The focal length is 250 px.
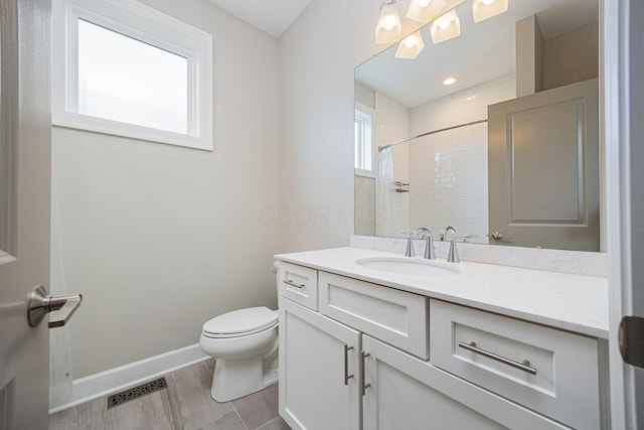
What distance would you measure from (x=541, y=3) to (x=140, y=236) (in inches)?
89.3

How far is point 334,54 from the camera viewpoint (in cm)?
165

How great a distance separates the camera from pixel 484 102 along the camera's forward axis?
40.3 inches

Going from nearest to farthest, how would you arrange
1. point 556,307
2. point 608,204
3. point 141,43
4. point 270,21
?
point 608,204
point 556,307
point 141,43
point 270,21

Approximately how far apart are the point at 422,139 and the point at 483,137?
27 cm

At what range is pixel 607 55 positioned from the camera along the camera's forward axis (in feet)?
0.92

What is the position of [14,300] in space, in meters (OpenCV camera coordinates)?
(-0.43, 0.12, 0.35)

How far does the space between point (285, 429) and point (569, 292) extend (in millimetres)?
1316

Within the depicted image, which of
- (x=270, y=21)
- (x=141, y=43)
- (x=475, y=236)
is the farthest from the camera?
(x=270, y=21)

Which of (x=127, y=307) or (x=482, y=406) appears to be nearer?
(x=482, y=406)

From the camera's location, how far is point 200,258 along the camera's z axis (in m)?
1.80

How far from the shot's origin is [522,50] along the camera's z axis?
932 mm

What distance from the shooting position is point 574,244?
2.66 feet

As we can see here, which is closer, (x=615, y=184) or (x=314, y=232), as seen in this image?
(x=615, y=184)

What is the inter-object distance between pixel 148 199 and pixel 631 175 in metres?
2.00

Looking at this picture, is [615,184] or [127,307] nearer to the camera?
[615,184]

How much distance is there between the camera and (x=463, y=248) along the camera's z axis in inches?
41.8

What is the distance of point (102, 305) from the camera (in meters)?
1.46

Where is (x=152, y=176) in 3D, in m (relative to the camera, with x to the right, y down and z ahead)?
(-1.12, -0.25, 1.62)

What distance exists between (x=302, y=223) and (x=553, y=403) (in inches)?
63.7

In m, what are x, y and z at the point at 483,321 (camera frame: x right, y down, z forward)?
(0.36, 0.24, 0.54)

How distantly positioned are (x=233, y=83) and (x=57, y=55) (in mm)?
977

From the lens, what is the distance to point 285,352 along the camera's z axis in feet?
3.76
